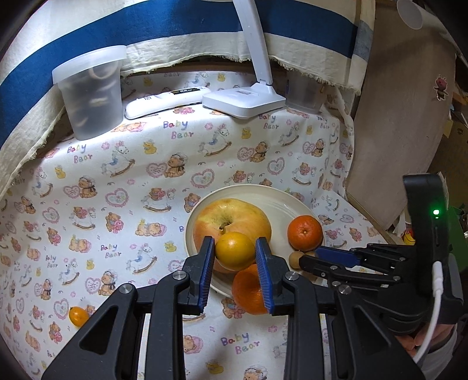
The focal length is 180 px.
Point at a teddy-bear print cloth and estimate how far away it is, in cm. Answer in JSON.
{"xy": [123, 163], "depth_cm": 19.2}
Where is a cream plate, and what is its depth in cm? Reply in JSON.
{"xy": [281, 201], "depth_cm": 29.7}
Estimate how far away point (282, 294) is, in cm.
6.8
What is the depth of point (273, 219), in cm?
27.5
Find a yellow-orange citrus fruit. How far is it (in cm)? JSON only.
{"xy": [235, 250], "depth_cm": 10.9}
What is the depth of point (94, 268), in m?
0.183
